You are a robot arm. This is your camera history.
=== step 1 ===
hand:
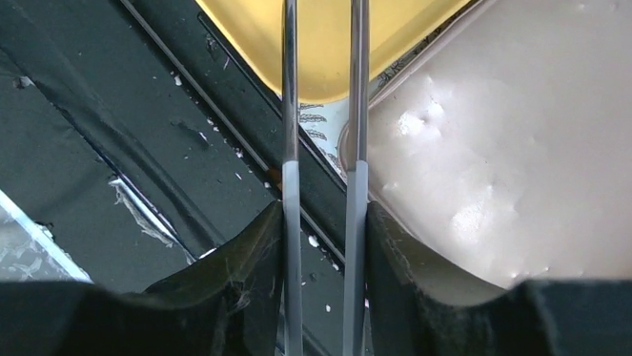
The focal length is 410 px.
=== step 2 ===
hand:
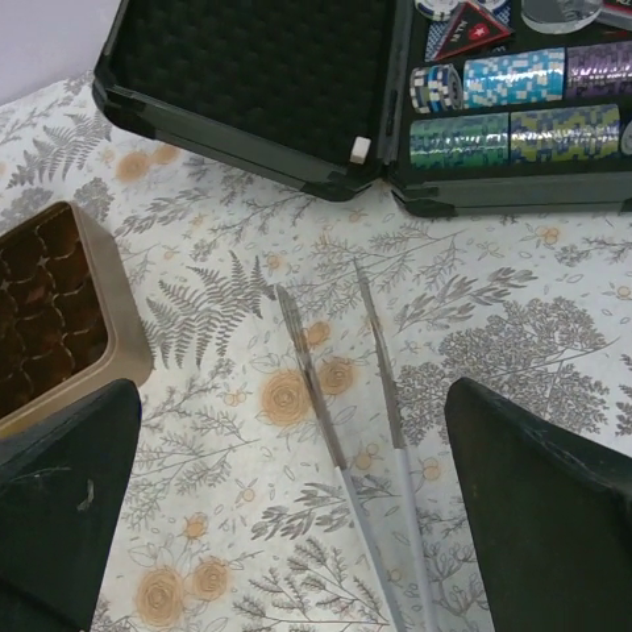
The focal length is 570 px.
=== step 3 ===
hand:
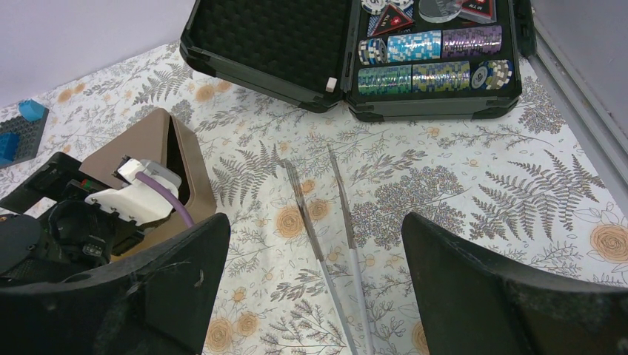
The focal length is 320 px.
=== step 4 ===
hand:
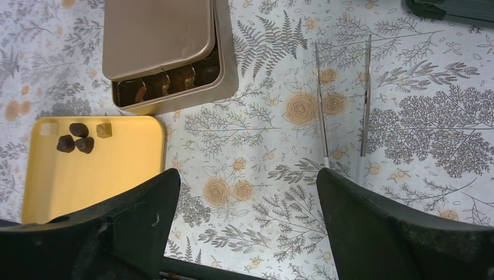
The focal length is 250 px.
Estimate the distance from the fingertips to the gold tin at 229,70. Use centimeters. approx 23.1cm
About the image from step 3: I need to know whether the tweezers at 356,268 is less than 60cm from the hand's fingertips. yes
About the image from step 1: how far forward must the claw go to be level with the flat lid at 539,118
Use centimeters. Roughly 7.2cm.
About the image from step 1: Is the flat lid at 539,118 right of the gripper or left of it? right
